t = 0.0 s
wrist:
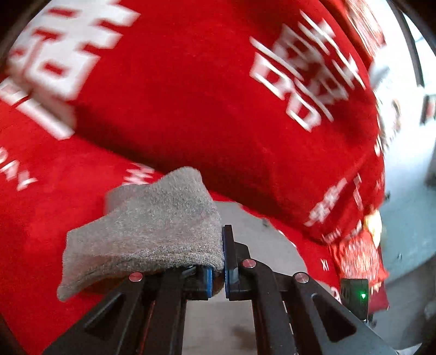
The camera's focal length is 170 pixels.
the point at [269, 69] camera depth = 277 millimetres
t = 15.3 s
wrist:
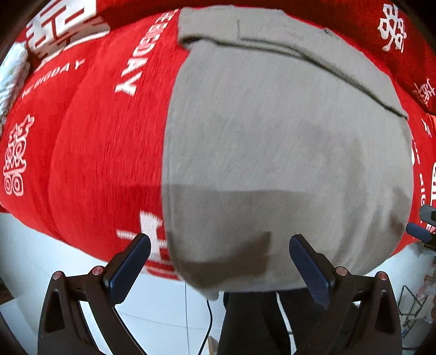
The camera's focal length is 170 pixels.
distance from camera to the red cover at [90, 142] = 157 millimetres
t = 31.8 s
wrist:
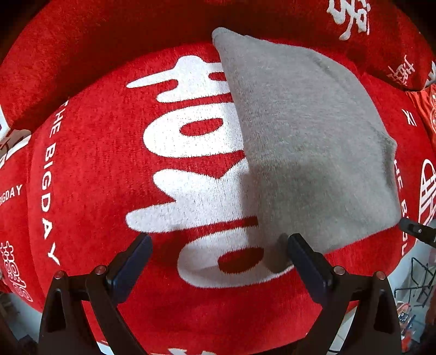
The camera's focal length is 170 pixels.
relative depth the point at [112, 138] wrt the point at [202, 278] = 26 millimetres
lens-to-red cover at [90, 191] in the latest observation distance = 154 millimetres
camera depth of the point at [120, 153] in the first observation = 300 millimetres
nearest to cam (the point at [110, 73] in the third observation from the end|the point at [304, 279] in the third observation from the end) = the point at [304, 279] in the third observation from the end
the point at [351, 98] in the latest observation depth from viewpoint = 153 millimetres
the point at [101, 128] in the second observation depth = 156 millimetres
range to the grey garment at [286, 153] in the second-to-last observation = 147 millimetres
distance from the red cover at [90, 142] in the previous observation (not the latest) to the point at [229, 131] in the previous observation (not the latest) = 166 millimetres
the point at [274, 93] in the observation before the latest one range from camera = 152 millimetres
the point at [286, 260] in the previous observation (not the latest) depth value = 157 millimetres
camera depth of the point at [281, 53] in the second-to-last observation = 155 millimetres
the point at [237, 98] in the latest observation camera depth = 146 millimetres
